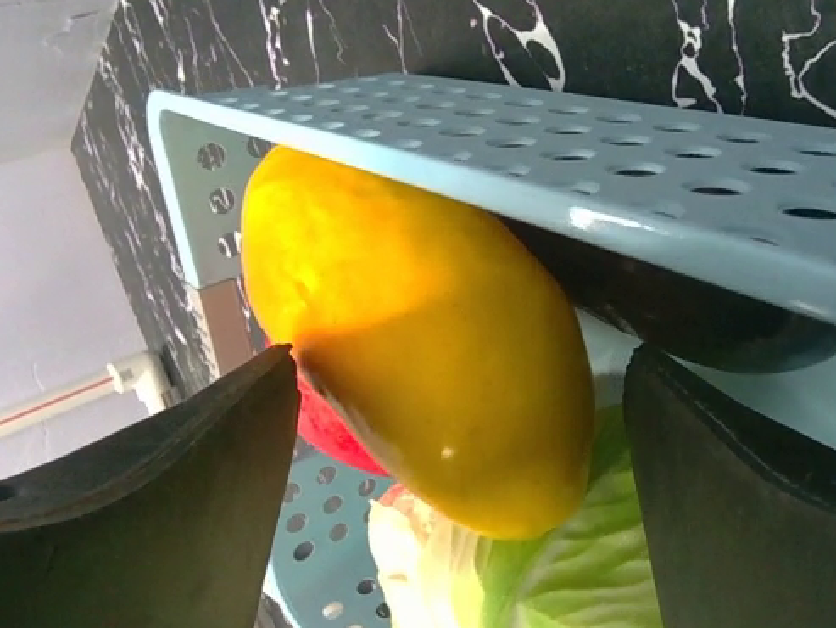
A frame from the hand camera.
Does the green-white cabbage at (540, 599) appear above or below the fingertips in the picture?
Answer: Below.
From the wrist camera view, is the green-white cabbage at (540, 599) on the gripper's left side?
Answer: No.
